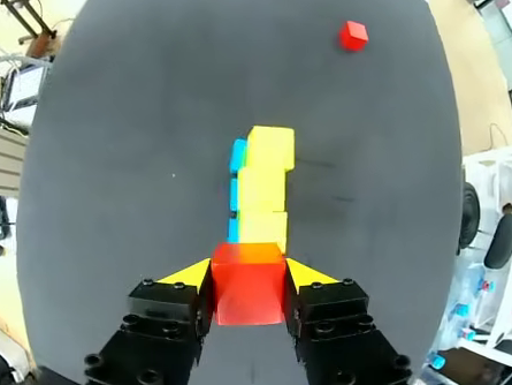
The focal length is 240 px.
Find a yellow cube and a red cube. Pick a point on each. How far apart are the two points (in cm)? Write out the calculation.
Yellow cube: pixel (270, 144), depth ≈ 17.1 cm
Red cube: pixel (353, 35), depth ≈ 27.3 cm
Offset in the image plane ≈ 20.7 cm
Depth offset = 27.3 − 17.1 = 10.2 cm
Straight-line distance = √(offset in the image plane² + depth offset²) = √(20.7² + 10.2²) = 23.1 cm
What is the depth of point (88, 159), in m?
0.226
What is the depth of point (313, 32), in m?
0.291
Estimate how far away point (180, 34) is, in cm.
25.9
